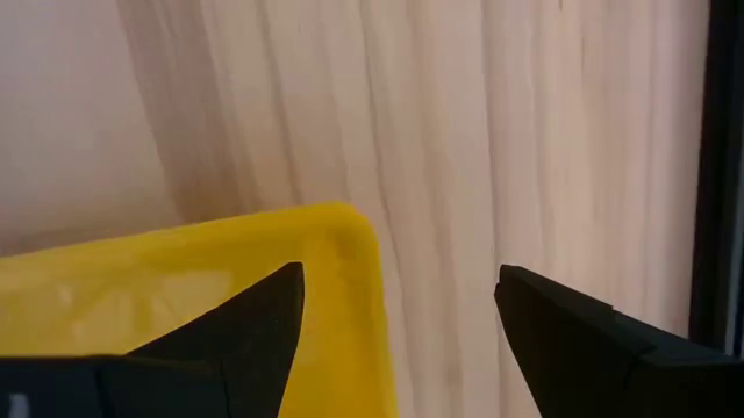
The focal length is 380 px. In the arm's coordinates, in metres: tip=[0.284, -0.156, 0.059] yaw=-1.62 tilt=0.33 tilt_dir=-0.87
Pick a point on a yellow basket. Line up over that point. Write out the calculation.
Yellow basket: pixel (97, 295)
Going straight down, the gripper lands at: (363, 237)
Offset right in the picture ≈ -0.103 m
Offset up in the picture ≈ -0.018 m
Picture right, in the arm's axes = (cos(yaw), sin(yaw)) = (cos(-1.62), sin(-1.62)) = (-0.049, -0.999)
Picture up, in the arm's axes = (-sin(yaw), cos(yaw)) = (0.999, -0.049)
Move = offset right * picture right + offset up * picture up = -0.103 * (-0.049, -0.999) + (-0.018) * (0.999, -0.049) = (-0.013, 0.104) m
New position = tip + move = (0.284, -0.156) + (-0.013, 0.104) = (0.271, -0.052) m
Length of the move = sqrt((-0.013)^2 + 0.104^2) = 0.105 m
Lined up before the move (within 0.02 m)? 0.105 >= 0.02, so no
